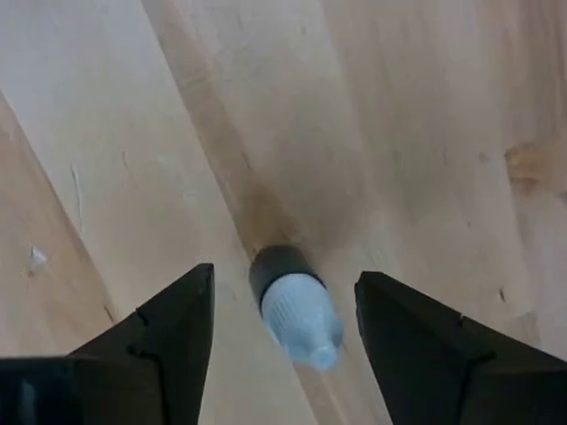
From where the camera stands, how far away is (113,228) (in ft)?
0.357

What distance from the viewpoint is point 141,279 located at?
11.4 centimetres

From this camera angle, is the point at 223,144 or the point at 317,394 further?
the point at 317,394

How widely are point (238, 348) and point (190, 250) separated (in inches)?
1.48

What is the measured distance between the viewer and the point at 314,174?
0.388 feet

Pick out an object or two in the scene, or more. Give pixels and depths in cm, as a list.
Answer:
- small bottle (295, 309): 8.5 cm

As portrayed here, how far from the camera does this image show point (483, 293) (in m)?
0.142

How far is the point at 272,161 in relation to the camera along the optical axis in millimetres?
114

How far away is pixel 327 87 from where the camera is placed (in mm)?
113

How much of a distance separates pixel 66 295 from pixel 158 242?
0.106 ft

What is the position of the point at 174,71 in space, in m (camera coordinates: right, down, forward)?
(-0.030, -0.039, 0.103)

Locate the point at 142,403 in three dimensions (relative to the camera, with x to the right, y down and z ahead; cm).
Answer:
(-1.9, 2.6, 5.0)

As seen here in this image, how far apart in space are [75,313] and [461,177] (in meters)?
0.130

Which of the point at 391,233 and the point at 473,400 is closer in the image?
the point at 473,400

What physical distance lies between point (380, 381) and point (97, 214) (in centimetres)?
8.8

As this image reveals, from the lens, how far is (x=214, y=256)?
11.7 centimetres

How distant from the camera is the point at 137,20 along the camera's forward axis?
3.88 inches
